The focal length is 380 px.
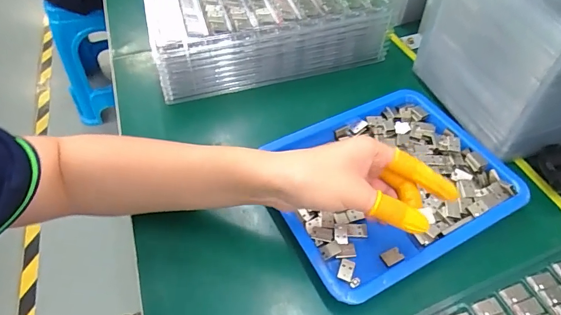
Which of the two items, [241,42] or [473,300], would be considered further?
[241,42]

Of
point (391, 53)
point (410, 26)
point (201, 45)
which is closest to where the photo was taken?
point (201, 45)

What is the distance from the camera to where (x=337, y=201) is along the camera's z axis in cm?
27.5

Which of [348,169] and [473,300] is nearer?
[348,169]

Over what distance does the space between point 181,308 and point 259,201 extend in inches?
4.56

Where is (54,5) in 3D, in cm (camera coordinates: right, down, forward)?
(-70.1, -47.4, 113.7)

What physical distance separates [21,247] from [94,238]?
35.2cm

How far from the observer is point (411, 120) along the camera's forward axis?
423 millimetres

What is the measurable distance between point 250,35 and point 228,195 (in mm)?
215

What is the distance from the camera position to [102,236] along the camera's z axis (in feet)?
3.143

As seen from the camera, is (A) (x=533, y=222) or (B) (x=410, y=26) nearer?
(A) (x=533, y=222)

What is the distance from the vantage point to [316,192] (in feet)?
0.895

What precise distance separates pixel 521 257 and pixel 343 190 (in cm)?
18.8

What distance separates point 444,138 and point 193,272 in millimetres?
283

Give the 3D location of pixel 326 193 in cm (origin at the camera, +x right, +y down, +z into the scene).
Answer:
(3.3, 2.5, 27.3)

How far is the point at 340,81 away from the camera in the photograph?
504 mm

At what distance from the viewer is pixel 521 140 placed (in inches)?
14.48

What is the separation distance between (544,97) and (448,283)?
0.180 metres

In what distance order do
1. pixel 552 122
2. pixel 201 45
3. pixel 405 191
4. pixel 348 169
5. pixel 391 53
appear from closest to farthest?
pixel 348 169 → pixel 405 191 → pixel 552 122 → pixel 201 45 → pixel 391 53

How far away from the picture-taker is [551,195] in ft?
1.224

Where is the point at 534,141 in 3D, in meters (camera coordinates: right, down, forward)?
(0.249, -0.016, 0.372)

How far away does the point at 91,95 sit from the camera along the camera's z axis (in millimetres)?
1432

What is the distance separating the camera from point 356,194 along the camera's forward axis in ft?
0.890
